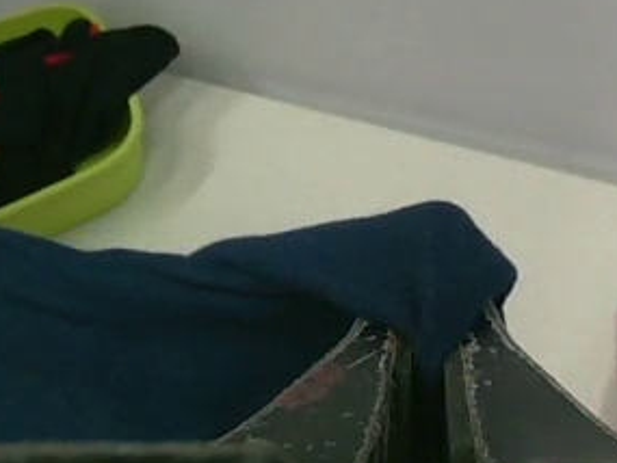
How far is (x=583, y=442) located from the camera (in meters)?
0.075

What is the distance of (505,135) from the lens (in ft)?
2.773

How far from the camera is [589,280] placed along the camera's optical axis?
736 millimetres

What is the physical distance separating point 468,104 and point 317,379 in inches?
30.37

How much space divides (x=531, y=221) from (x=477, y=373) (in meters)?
0.719

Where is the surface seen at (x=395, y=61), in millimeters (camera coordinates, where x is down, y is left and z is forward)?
(-169, -86, 834)

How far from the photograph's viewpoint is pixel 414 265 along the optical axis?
133mm

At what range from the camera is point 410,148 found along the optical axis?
0.867 meters

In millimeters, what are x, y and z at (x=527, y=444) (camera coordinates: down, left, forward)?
(19, -19, 74)

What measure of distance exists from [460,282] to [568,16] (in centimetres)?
62.9

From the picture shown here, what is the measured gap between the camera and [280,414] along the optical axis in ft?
0.284

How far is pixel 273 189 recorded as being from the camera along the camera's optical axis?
864 millimetres

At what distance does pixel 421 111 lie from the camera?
0.877m

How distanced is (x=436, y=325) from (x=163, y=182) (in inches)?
31.45

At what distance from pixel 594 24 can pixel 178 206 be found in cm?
43.7

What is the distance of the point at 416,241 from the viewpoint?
135mm

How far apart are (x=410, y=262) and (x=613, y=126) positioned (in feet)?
2.300

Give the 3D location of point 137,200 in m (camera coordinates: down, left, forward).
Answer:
(-0.033, 0.166, 0.883)
